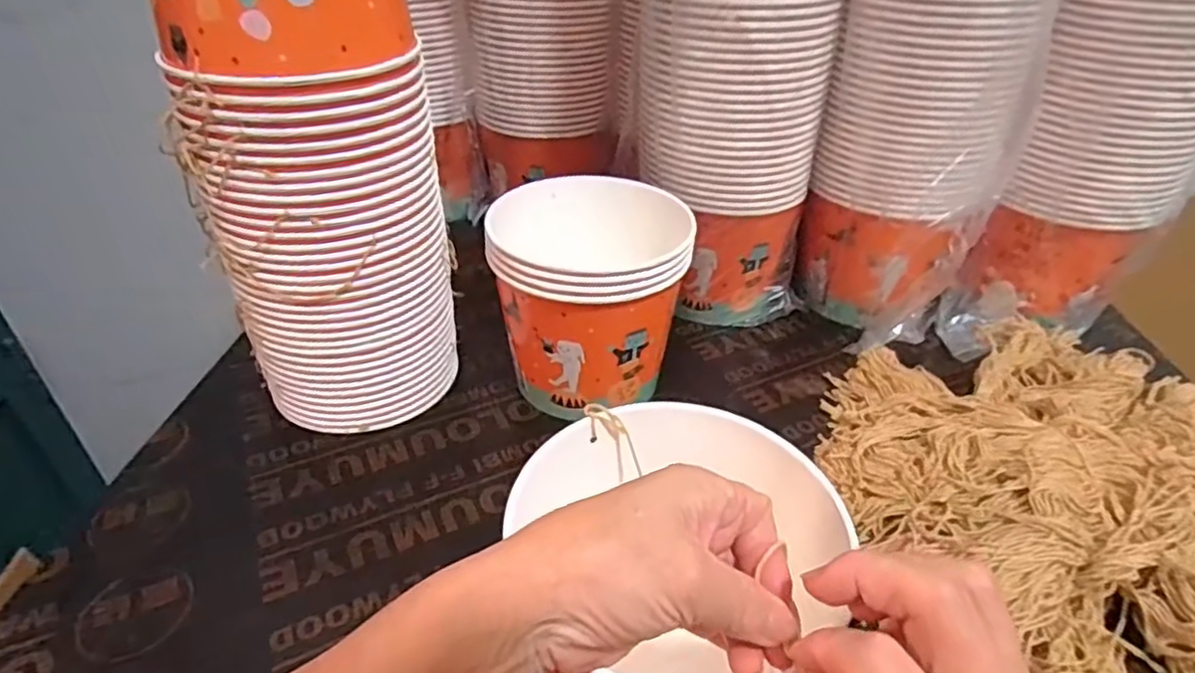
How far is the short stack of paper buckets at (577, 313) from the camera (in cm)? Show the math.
Edges: (577, 175), (577, 419)
Actual span ≈ 20.1 cm
Apparent span = 419 − 175 = 244 px
Focal length ≈ 660 px
Distance from the camera = focal length × actual span / apparent span = 660 × 20.1 / 244 = 54.4 cm
